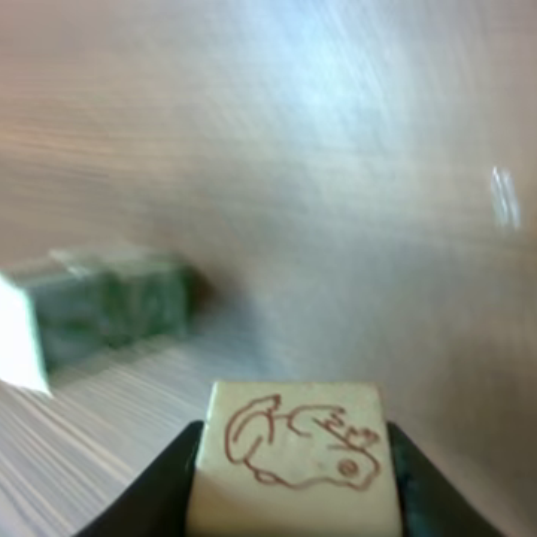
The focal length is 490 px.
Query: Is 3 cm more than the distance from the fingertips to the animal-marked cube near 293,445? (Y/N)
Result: Y
